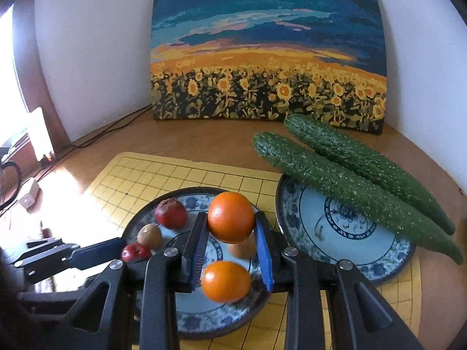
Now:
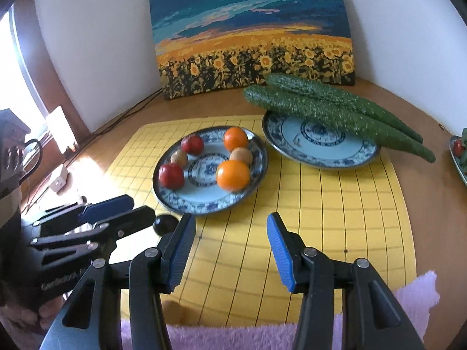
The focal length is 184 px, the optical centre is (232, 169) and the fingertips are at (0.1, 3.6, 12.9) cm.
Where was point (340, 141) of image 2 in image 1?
[371, 231]
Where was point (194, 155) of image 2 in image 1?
[173, 230]
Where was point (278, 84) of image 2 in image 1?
[303, 134]
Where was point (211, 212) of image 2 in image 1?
[190, 333]
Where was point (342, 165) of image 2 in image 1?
[370, 275]
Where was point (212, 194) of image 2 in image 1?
[193, 301]
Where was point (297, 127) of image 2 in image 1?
[320, 203]
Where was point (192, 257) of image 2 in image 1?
out of view
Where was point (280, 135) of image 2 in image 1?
[298, 217]
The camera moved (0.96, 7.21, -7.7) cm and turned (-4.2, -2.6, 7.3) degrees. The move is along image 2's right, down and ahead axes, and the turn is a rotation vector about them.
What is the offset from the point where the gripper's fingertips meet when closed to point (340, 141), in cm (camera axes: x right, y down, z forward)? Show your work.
In image 1: (371, 231)
Lens distortion: too large to triangulate
Estimated depth ≈ 21.5 cm
Right of the camera ≈ 14.5 cm
Down from the camera ≈ -3.8 cm
From the fingertips = (right, down, depth) - fingertips = (14.5, -3.8, 21.5) - (0.1, 3.6, 12.9) = (14.4, -7.4, 8.6) cm
Is that point where the fingertips would close? no
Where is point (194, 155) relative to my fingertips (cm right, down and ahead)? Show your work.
In image 1: (173, 230)
Lens distortion: small
Without the rotation = (173, 230) rotated by (4.2, 2.6, -7.3) degrees = (190, 221)
Disparity in y = 221 - 155 = 66 px
Pixels from centre = 221 - 169 = 52 px
Depth = (focal length · move down - pixels from centre · move ahead) / disparity = (184 · 7.21 - 52 · (-7.7)) / 66 = (1326.64 - (-400.4)) / 66 = 1727.04 / 66 = 26.2 cm
Right of the camera = (x - centre x) · depth / focal length = (194 - 232) · 26.2 / 184 = -5.4 cm
Down from the camera = (y - centre y) · depth / focal length = (155 - 169) · 26.2 / 184 = -2.0 cm
From the fingertips = (right, down, depth) - fingertips = (-5.4, -2.0, 26.2) - (0.1, 3.6, 12.9) = (-5.5, -5.6, 13.3) cm
Is that point where the fingertips would close? no
